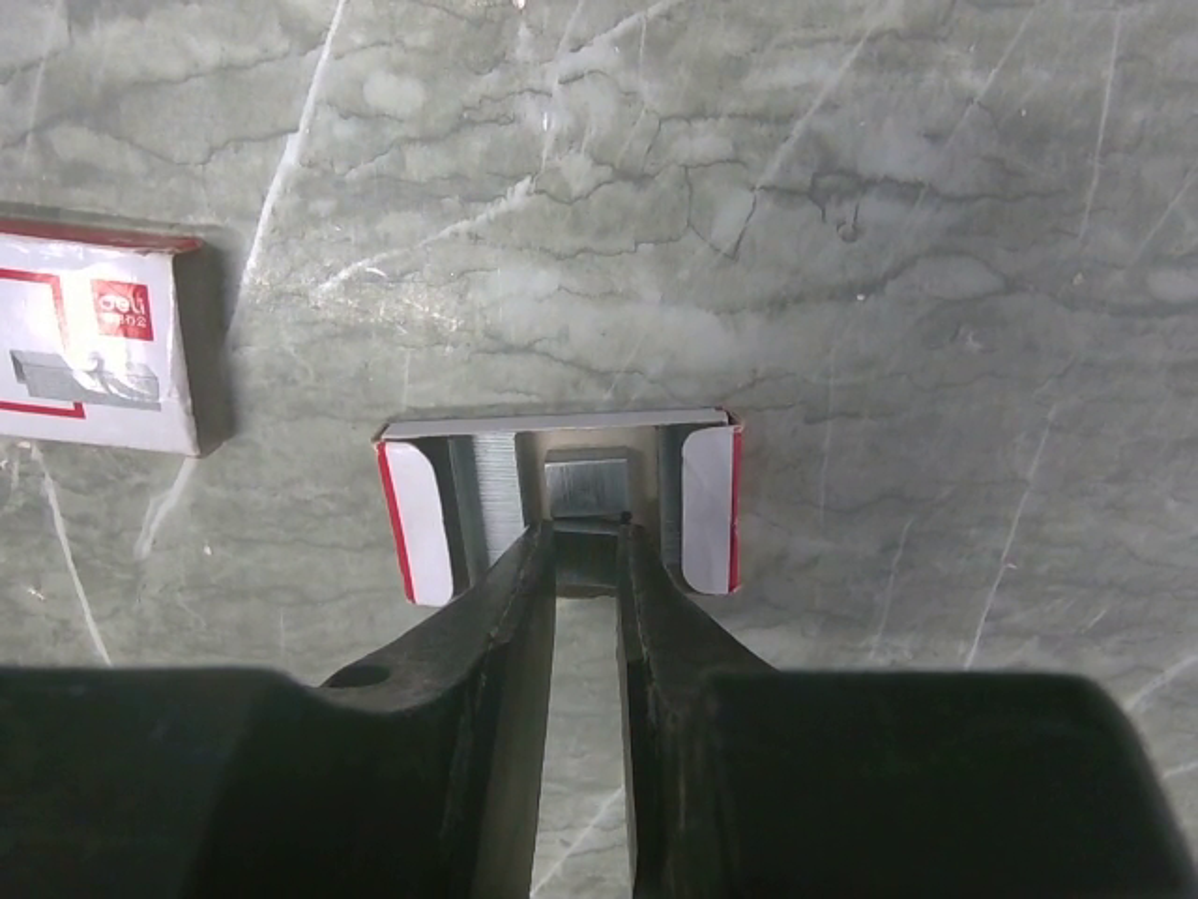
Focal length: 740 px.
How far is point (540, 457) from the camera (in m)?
0.147
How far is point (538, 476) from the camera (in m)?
0.148
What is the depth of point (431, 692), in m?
0.066
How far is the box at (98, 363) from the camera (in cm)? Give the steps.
Real size: about 3.9 cm
Endpoints: (97, 443), (101, 231)
Size in pixels = sqrt((101 - 97)^2 + (443 - 231)^2) = 212 px
Distance from the camera = focal length * real size / size in pixels = 740 * 3.9 / 212 = 13.6 cm
